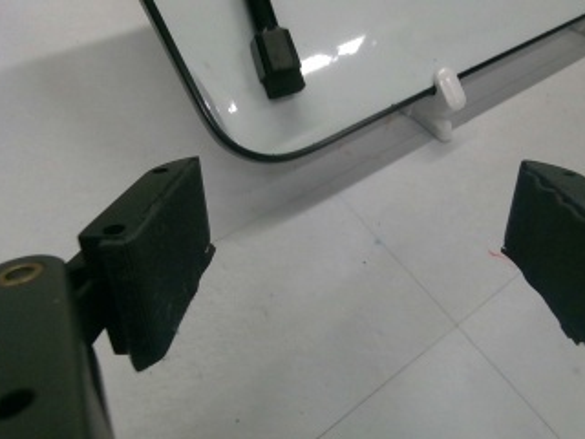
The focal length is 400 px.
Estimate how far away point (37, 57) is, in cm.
25.4
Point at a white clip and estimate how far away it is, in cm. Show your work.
Location: (432, 110)
Edges: (425, 127), (458, 83)
Size in pixels = sqrt((458 - 425)**2 + (127 - 83)**2) = 55 px
Actual size ~ 3.0 cm
Distance = focal length * actual size / size in pixels = 400 * 3.0 / 55 = 21.8 cm
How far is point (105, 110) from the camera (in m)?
0.227
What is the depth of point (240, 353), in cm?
15.0
